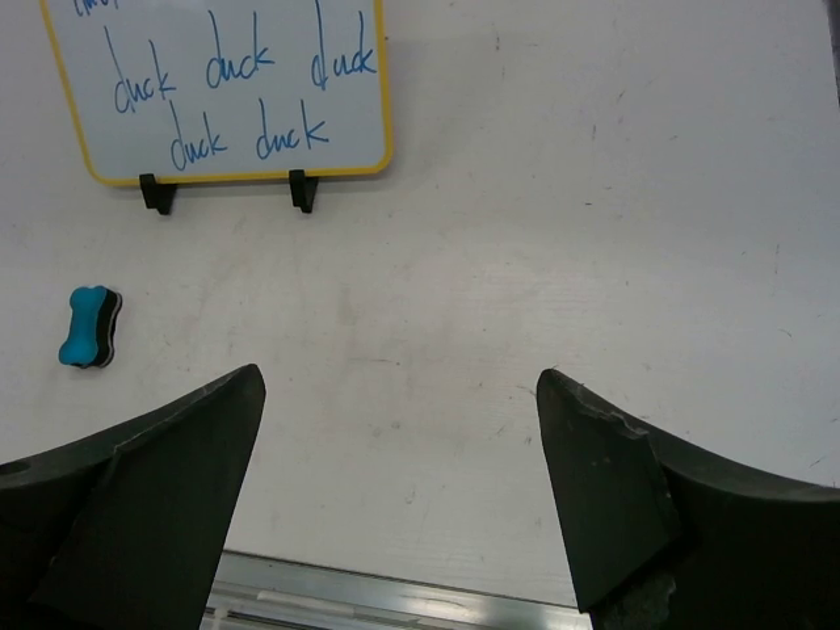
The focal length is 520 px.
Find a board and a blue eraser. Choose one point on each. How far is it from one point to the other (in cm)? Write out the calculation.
Board: at (208, 91), depth ≈ 43.4 cm
Blue eraser: at (88, 347), depth ≈ 44.0 cm
Offset across the image ≈ 24.3 cm
Depth offset = 44.0 − 43.4 = 0.6 cm
Distance = √(offset across the image² + depth offset²) = √(24.3² + 0.6²) = 24.3 cm
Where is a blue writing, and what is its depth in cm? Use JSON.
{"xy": [223, 68], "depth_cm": 42.4}
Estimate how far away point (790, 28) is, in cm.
43.0
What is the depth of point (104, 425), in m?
0.439
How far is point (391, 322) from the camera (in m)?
0.419
